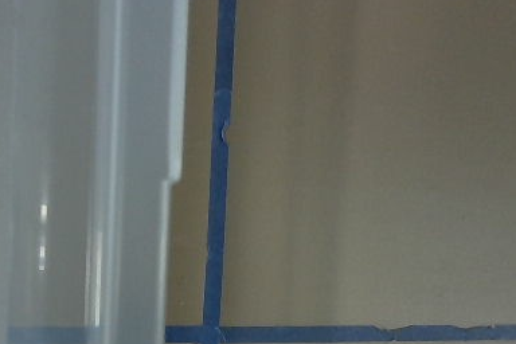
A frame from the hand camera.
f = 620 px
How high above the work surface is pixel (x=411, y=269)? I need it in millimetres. 0 millimeters
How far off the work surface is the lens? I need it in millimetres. 338 millimeters
